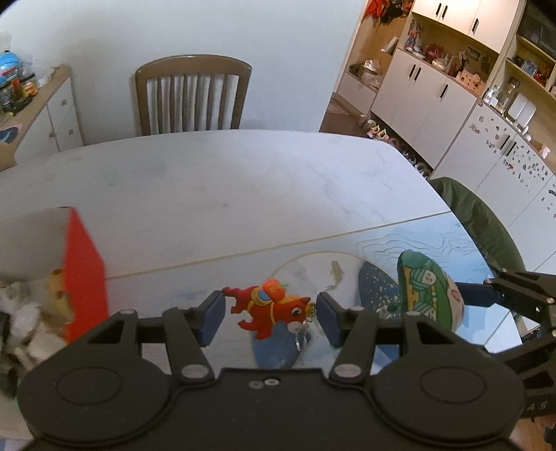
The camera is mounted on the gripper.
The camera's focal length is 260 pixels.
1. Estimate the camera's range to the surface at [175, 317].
approx. 0.094 m
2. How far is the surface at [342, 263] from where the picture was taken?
approx. 0.360 m
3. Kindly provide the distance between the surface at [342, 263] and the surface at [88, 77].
approx. 1.131 m
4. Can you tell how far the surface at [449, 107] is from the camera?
approx. 1.540 m
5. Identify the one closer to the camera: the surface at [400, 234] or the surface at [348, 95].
the surface at [400, 234]
